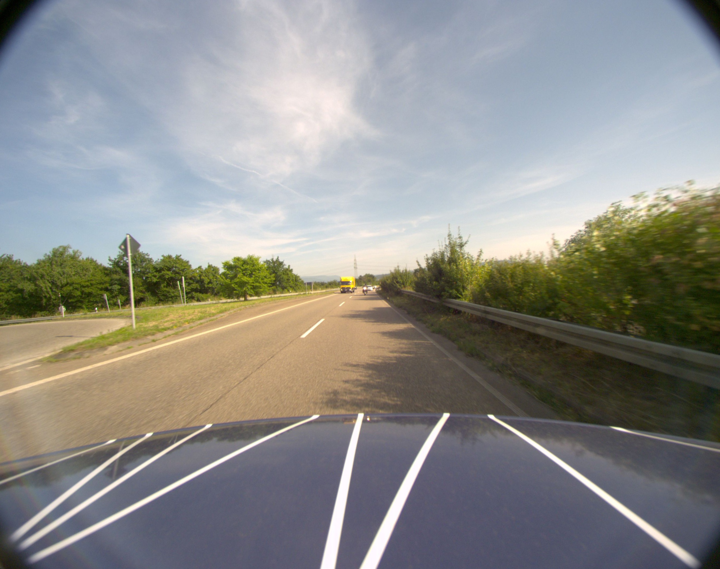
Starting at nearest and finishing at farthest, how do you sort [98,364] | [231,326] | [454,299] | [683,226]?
1. [683,226]
2. [98,364]
3. [454,299]
4. [231,326]

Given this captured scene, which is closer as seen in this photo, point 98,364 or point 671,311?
point 671,311

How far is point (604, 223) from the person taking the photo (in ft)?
70.6

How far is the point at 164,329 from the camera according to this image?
376 inches

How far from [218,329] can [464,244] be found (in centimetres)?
1074

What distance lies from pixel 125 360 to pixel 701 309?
971 cm

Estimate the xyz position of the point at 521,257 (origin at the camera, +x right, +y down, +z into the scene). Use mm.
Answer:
(3994, -736, 6305)

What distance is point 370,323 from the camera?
1071cm

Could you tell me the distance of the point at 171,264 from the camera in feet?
123

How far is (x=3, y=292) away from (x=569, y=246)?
66147 mm

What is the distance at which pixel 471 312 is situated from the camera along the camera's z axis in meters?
7.36

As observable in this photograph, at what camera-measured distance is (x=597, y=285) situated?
3329mm

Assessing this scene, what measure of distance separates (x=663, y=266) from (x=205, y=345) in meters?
9.62

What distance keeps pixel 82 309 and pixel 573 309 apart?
5169cm

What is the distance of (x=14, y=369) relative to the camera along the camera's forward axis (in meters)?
6.08

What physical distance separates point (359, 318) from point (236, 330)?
17.9 feet

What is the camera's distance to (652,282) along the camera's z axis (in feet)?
8.96

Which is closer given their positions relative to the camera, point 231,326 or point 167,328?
point 167,328

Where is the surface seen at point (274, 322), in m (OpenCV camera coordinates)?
(-4.07, 1.65, 11.81)

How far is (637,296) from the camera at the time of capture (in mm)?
2874

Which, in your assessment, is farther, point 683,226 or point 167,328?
point 167,328

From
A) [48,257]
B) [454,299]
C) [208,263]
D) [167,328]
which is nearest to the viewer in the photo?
[454,299]

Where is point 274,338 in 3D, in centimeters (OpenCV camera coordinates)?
(-287, 169, 838)
